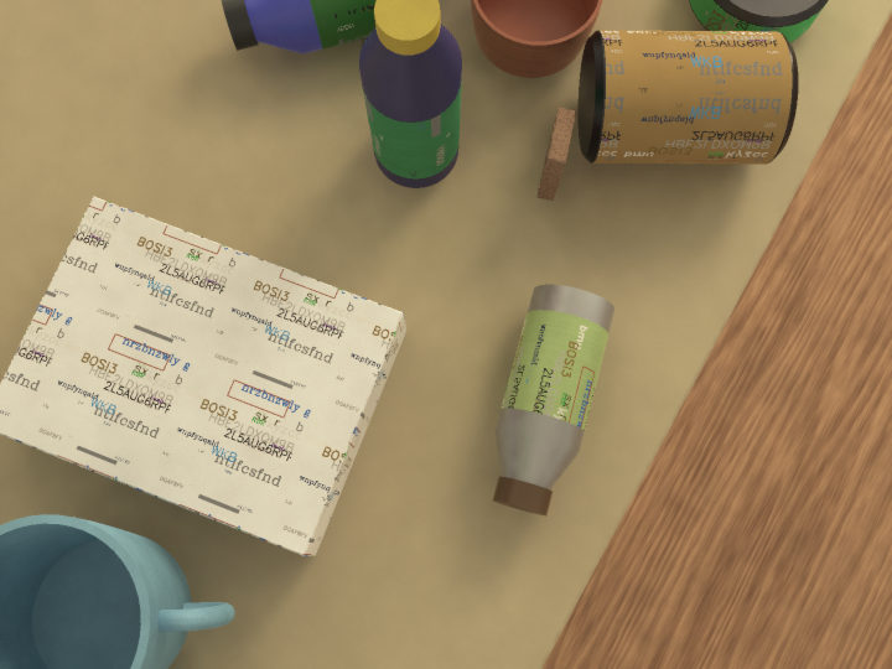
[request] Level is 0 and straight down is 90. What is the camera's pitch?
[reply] 77°
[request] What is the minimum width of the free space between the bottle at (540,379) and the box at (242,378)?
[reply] 6.4cm
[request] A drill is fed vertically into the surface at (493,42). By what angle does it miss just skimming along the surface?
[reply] 3°
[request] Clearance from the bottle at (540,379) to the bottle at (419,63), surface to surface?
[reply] 9.1cm
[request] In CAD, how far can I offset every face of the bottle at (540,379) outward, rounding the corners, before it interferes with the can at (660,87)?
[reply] 8.1cm
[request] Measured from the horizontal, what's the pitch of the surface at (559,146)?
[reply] 0°
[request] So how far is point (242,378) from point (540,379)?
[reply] 15.8cm
